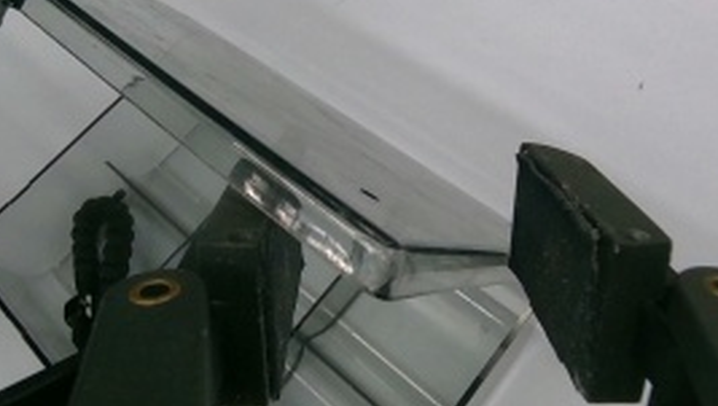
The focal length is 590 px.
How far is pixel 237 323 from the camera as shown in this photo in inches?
2.99

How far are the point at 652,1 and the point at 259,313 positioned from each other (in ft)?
0.850

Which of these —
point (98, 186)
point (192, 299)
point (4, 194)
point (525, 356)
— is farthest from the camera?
point (4, 194)

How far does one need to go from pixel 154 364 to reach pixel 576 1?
0.267m

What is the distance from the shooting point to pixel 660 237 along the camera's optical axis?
73 mm

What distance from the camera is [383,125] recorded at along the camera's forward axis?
0.261 metres

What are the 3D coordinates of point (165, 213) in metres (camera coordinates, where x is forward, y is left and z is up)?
(0.262, 0.086, -0.005)

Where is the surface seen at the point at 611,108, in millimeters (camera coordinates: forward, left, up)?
(241, -106, 40)

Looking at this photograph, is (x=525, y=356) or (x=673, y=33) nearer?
(x=525, y=356)

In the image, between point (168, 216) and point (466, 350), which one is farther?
point (168, 216)

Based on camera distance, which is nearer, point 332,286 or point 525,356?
point 525,356

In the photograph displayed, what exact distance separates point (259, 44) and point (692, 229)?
21.6cm

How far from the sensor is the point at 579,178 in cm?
8.8

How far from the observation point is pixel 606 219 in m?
0.077

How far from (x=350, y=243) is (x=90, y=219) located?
20.1 centimetres

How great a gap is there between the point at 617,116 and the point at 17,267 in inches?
10.14

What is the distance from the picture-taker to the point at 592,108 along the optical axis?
0.796 feet

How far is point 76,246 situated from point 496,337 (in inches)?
6.77

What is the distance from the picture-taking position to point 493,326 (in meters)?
0.212

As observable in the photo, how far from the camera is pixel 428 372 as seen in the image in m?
0.210

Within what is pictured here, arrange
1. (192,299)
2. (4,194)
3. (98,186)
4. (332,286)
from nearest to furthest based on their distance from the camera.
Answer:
1. (192,299)
2. (332,286)
3. (98,186)
4. (4,194)

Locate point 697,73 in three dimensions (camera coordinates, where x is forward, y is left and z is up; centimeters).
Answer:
(24.0, -14.3, 5.5)

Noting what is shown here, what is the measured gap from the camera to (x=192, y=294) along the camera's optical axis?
71mm
